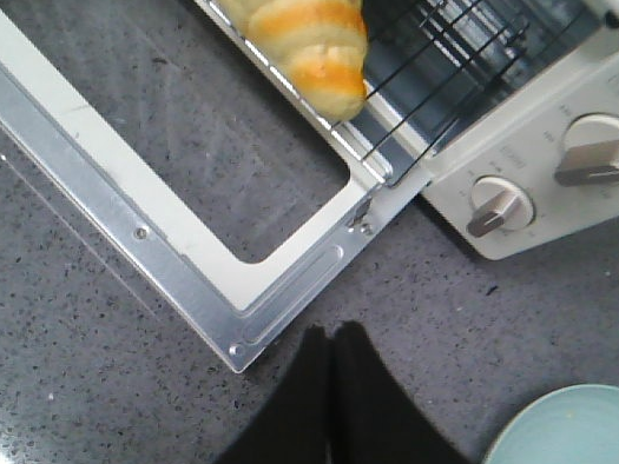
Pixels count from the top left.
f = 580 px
spatial distance the spot at (302, 352) to the spot at (302, 264) (cm) = 20.8
the spot at (302, 264)-to-spot at (604, 375) depth gap (cm) = 8.1
the spot at (302, 352) depth (cm) = 10.1
the spot at (160, 283) observed depth (cm) = 28.3
